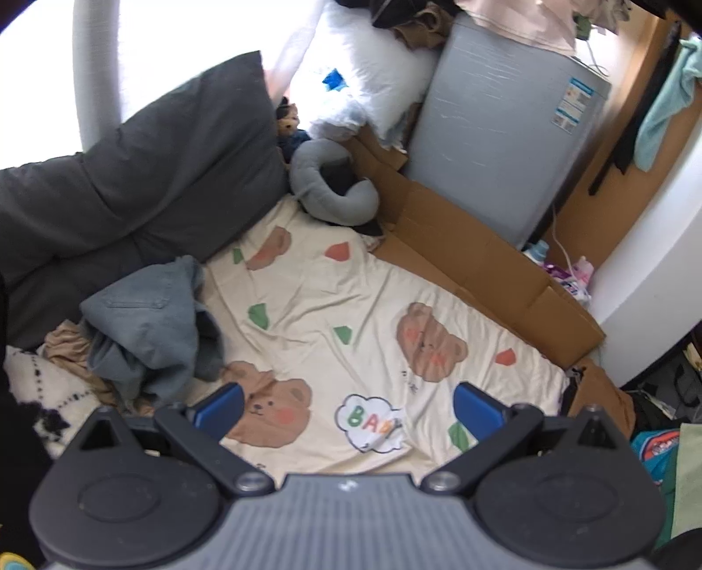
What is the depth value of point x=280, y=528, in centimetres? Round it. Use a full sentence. Point x=280, y=528 has a depth from the camera of 4 centimetres.
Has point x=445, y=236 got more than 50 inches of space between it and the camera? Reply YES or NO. NO
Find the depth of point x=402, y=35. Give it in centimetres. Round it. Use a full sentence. Seen from the camera, point x=402, y=35 lies at a depth of 64 centimetres.
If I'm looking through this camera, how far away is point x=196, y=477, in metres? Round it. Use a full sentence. Point x=196, y=477 lies at roughly 0.05 metres from the camera.
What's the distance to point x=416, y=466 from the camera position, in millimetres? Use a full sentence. The distance from the camera to point x=416, y=466 is 562 millimetres.
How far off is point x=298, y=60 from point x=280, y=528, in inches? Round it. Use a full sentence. The vector from point x=280, y=528 to point x=298, y=60 has a length of 38 inches.
